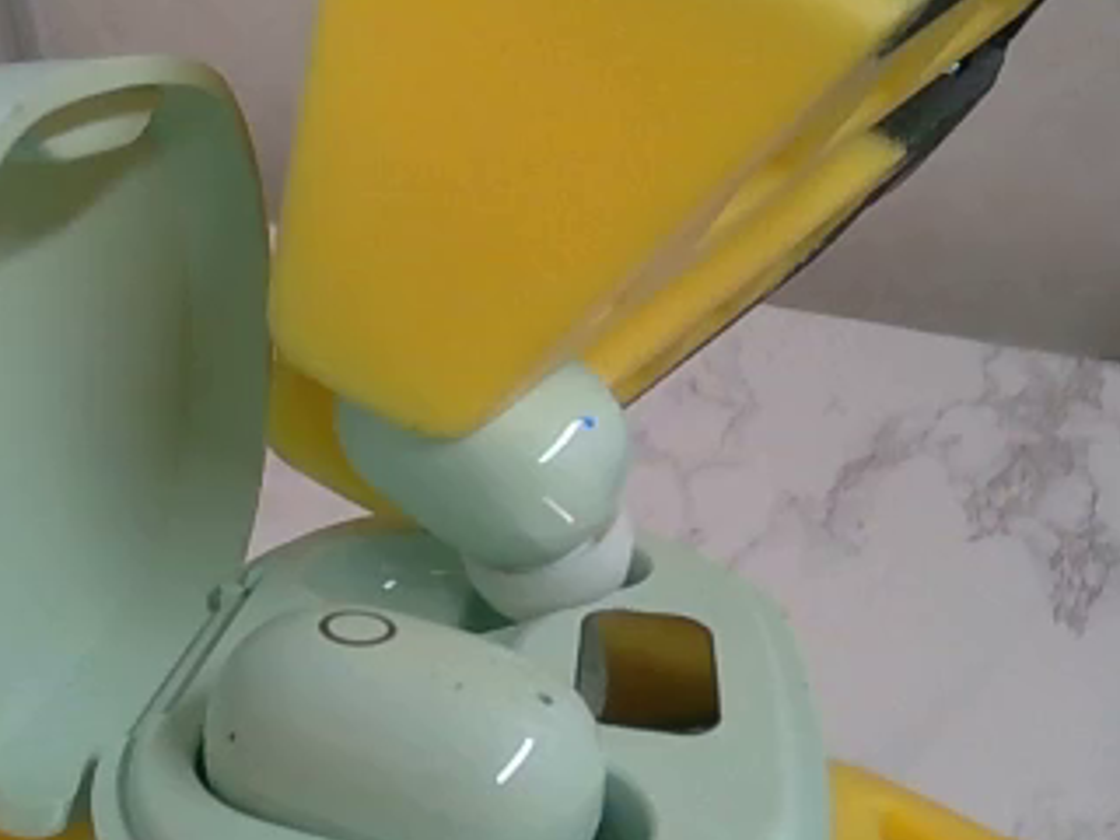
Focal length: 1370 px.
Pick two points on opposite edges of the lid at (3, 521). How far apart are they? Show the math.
True size ≈ 3.7 cm
Endpoints: (3, 64), (3, 831)
Apparent size = 831 - 64 = 767 px
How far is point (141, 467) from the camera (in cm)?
9.7
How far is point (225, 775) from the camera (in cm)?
6.8
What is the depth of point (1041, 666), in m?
0.483
